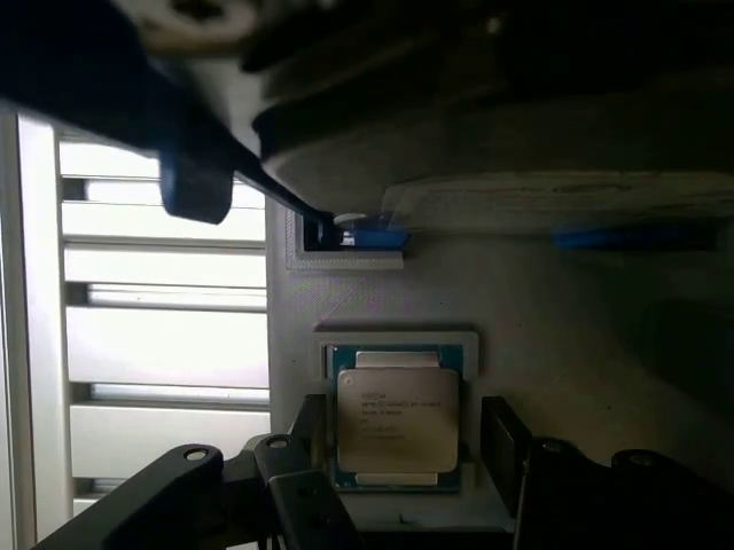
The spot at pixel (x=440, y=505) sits 0.172 m from the camera.
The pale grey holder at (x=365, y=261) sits 0.125 m from the camera.
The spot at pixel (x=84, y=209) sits 0.171 m from the camera.
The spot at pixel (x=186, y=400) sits 0.178 m from the camera.
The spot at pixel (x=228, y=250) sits 0.170 m from the camera.
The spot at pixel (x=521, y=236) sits 0.161 m from the camera.
